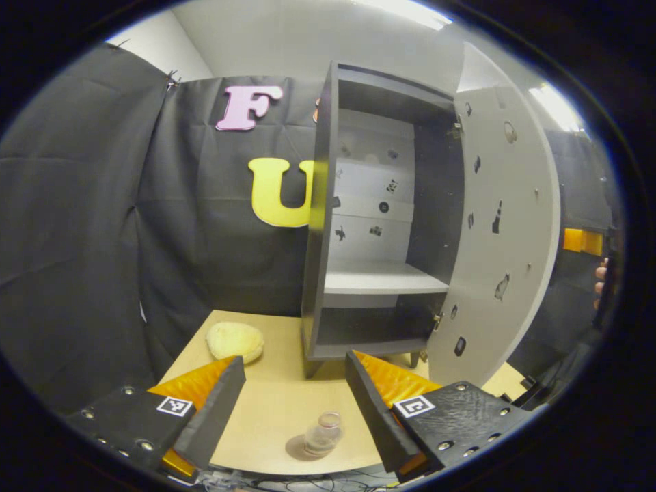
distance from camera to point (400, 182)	0.77 m.
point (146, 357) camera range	0.61 m.
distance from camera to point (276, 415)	0.35 m.
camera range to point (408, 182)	0.77 m.
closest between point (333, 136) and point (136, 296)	Point (333, 136).
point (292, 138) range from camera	0.85 m.
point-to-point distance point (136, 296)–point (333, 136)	0.99 m.
